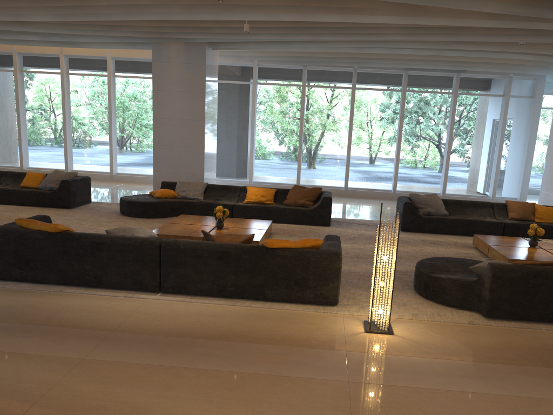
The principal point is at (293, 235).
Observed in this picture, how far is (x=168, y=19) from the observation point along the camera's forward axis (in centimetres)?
820

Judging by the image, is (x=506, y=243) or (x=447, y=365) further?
(x=506, y=243)

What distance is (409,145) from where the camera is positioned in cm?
1353

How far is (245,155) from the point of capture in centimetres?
1392

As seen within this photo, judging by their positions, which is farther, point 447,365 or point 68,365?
point 447,365

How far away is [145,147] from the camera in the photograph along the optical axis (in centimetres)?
1409

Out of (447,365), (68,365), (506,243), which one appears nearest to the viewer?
(68,365)

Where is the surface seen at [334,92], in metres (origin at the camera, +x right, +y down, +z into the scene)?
(1.14, -3.98, 13.38)

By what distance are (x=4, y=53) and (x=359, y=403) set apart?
49.4ft

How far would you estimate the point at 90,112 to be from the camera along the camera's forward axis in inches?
551

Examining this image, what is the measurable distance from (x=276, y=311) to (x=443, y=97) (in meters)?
10.5

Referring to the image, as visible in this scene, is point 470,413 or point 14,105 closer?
point 470,413

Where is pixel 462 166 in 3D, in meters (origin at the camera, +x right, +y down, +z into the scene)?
(4.78, -1.95, 13.55)

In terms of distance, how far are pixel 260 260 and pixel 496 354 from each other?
2346mm

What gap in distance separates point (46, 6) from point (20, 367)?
7.69 meters

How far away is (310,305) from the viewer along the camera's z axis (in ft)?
16.3

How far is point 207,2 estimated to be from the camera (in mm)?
7653

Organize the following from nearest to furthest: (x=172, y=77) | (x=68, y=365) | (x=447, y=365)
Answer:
(x=68, y=365), (x=447, y=365), (x=172, y=77)

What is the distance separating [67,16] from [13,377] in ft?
25.4

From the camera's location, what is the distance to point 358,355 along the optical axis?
393 centimetres

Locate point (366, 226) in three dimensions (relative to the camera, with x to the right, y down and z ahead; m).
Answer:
(1.43, -0.17, 9.36)

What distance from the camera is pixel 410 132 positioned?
13.5 m

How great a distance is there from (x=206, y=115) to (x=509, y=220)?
698 cm
